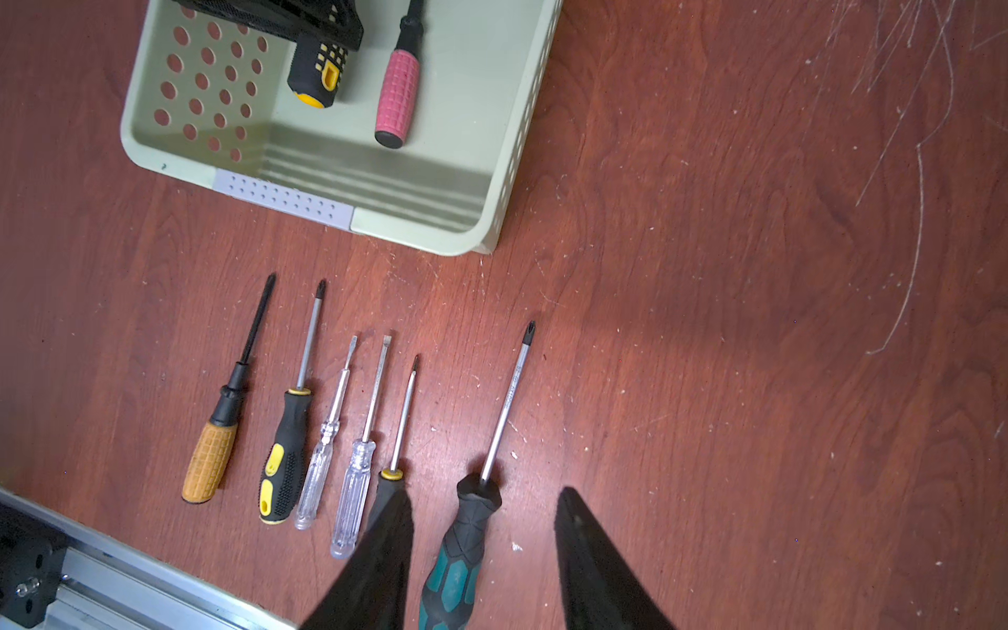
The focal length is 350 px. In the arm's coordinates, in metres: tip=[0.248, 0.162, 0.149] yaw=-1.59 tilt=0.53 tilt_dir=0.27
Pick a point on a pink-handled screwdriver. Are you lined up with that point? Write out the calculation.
Pink-handled screwdriver: at (397, 99)
Where the gripper would land: (520, 397)
Gap right in the picture ~ -0.077 m
Gap up in the picture ~ 0.182 m
Picture right, in the arm's axes = (cos(yaw), sin(yaw)) = (cos(-1.59), sin(-1.59)) = (-0.019, -1.000)
Picture up, in the arm's axes = (-sin(yaw), cos(yaw)) = (1.000, -0.019)
Move = gap right * picture right + gap up * picture up = -0.077 * (-0.019, -1.000) + 0.182 * (1.000, -0.019) = (0.183, 0.074) m
New position = tip + move = (0.248, 0.162) + (0.183, 0.074) = (0.431, 0.236) m
Distance to move = sqrt(0.183**2 + 0.074**2) = 0.197 m
Lined up (within 0.02 m)? 0.197 >= 0.02, so no
